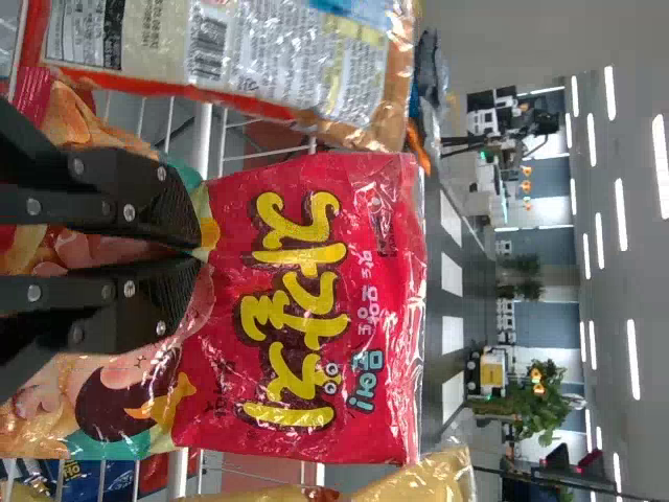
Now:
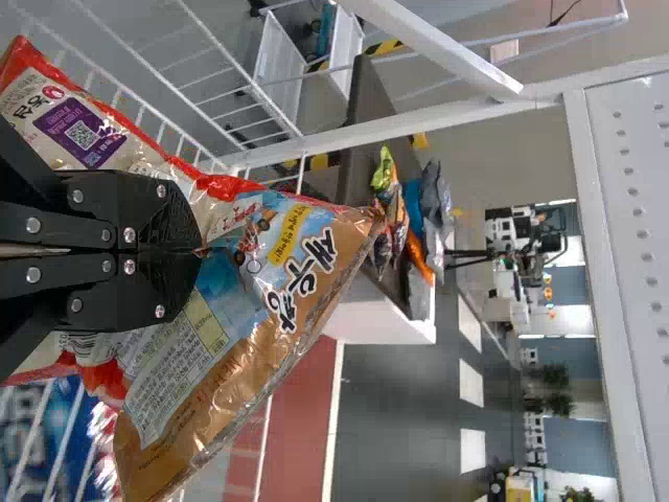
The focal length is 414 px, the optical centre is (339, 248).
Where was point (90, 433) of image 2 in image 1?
hidden
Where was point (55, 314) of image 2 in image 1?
on the gripper
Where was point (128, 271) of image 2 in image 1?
moved
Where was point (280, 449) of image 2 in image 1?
hidden
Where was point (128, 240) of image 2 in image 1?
moved
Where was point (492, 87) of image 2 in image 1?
out of view
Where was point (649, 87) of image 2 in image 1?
out of view
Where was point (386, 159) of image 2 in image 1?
hidden
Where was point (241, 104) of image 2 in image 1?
out of view
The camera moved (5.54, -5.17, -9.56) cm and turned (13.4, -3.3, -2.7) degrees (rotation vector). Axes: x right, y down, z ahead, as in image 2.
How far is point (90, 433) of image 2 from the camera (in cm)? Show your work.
Match in image 1: hidden, so can't triangulate
Estimated depth ≈ 31.6 cm
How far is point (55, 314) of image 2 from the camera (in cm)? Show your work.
Match in image 1: it moves with the camera, so can't triangulate
Estimated depth ≈ 11.5 cm
